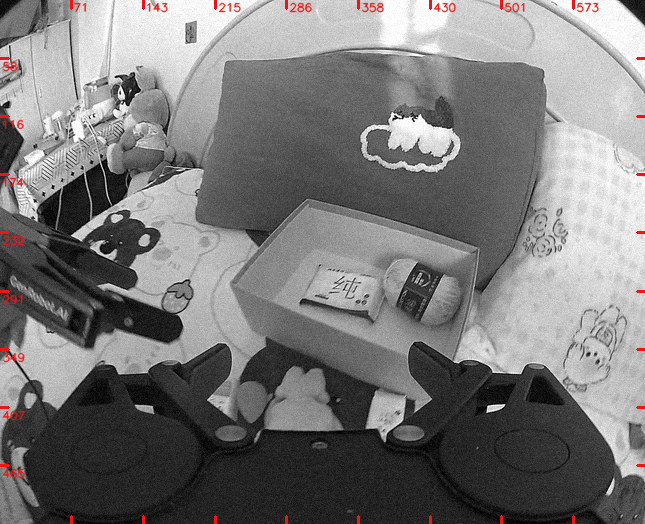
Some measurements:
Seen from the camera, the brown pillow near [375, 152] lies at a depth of 417 mm.
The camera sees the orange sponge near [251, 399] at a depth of 349 mm.
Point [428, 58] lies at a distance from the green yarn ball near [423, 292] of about 362 mm.
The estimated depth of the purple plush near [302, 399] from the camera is 342 mm.
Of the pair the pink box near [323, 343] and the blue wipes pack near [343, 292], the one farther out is the blue wipes pack.
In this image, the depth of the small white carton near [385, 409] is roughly 341 mm.
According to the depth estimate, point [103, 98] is 949 mm from the camera.
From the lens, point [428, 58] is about 347 mm away.
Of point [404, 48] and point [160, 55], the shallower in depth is point [404, 48].
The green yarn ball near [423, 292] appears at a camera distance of 395 mm.
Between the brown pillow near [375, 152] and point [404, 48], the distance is 220 mm.
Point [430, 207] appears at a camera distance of 403 mm.
